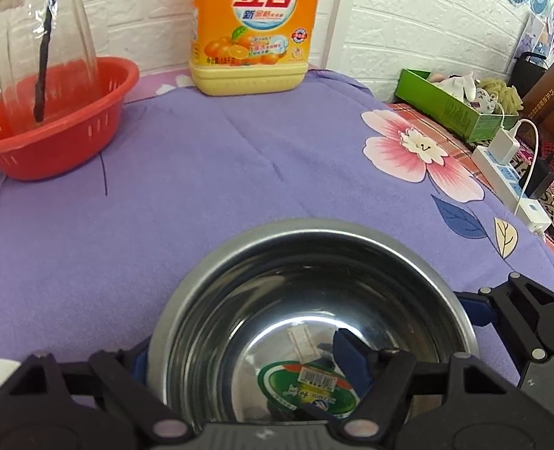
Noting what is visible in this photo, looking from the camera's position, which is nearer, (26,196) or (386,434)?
(386,434)

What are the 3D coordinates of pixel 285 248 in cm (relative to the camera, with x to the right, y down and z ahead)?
(0.4, 1.0, 14.1)

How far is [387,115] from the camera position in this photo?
37.5 centimetres

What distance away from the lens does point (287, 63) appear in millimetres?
353

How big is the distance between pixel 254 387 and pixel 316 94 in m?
0.357

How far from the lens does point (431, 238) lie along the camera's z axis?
0.237 meters

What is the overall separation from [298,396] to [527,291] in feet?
0.469

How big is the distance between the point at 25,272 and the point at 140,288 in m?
0.089

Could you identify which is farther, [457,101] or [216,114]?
[457,101]

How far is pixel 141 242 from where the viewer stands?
202 mm

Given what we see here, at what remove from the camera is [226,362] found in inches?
5.42

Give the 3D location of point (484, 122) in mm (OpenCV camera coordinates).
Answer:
(410, -212, 530)

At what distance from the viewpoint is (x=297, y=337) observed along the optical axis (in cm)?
15.3

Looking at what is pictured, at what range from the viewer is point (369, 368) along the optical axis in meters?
0.099

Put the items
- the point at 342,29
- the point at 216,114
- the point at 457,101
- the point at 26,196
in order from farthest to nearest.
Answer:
1. the point at 457,101
2. the point at 342,29
3. the point at 216,114
4. the point at 26,196

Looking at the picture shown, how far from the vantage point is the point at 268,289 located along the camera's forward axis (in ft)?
0.483

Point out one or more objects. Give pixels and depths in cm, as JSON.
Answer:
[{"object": "green label", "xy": [307, 390], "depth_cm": 13.9}, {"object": "purple floral tablecloth", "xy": [214, 174], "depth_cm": 25.6}, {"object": "white power strip", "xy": [512, 187], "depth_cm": 43.4}, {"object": "green box", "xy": [449, 104], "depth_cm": 55.8}]

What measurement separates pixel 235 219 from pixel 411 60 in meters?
0.626
